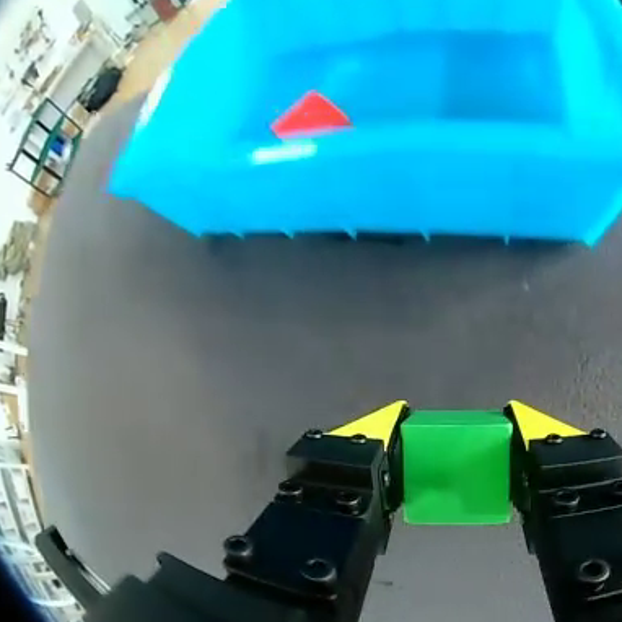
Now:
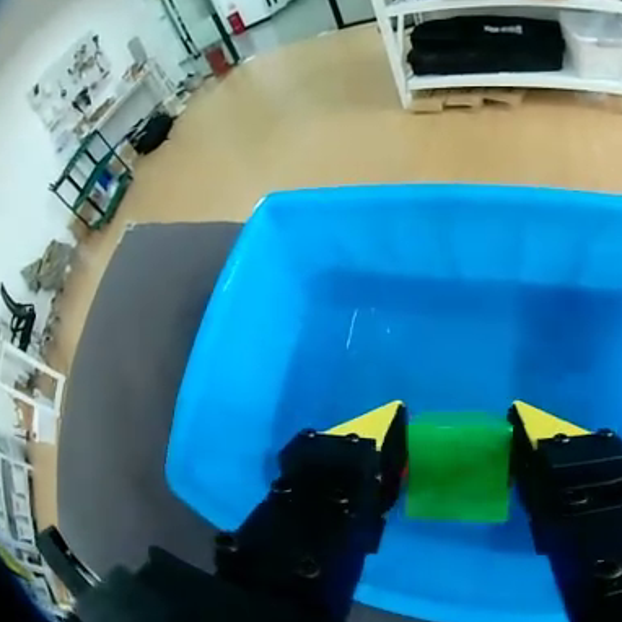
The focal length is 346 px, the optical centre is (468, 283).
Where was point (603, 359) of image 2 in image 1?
[531, 74]
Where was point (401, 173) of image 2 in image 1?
hidden
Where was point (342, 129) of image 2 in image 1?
hidden
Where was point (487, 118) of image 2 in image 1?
hidden
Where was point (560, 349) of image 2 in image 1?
[491, 68]
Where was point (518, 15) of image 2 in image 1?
out of view
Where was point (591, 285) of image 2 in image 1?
[516, 31]
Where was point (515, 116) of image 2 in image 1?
hidden
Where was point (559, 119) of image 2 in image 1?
hidden
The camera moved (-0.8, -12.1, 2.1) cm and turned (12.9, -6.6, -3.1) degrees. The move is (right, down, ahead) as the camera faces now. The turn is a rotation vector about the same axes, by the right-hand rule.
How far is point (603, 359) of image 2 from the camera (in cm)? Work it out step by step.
Match in image 1: (531, 74)
Lens distortion: too large to triangulate
Estimated depth ≈ 17.3 cm
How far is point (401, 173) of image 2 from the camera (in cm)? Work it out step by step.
Match in image 1: hidden, so can't triangulate
Estimated depth ≈ 130.0 cm
